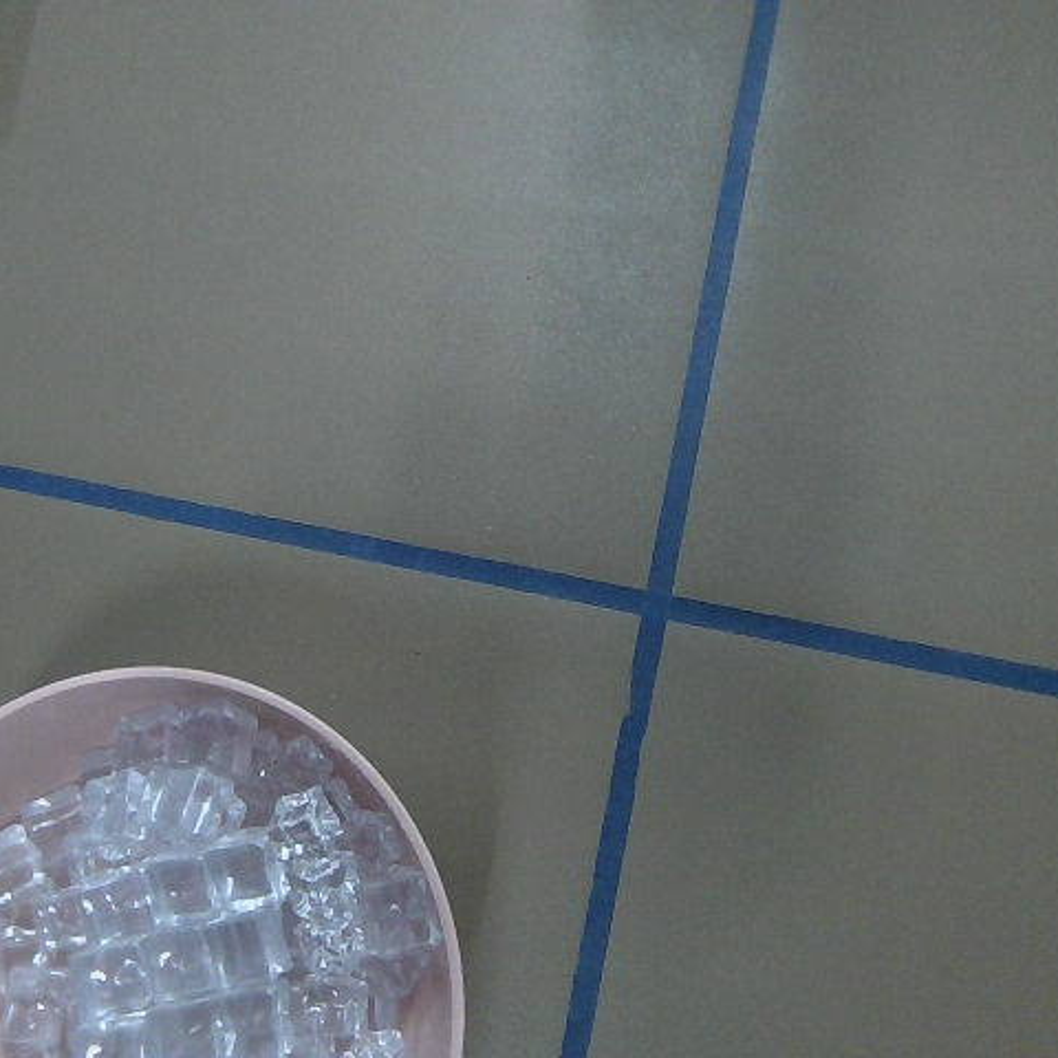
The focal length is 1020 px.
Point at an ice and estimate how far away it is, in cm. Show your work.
Position in the image: (179, 880)
Edge pixels: (173, 854), (186, 919)
Span in pixels = √((186 - 173)² + (919 - 854)²) = 66 px
Actual span ≈ 2.3 cm
Distance = focal length × actual span / span in pixels = 1020 × 2.3 / 66 = 35.5 cm
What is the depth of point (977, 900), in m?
0.378
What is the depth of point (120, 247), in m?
0.458
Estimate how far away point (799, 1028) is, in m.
0.378
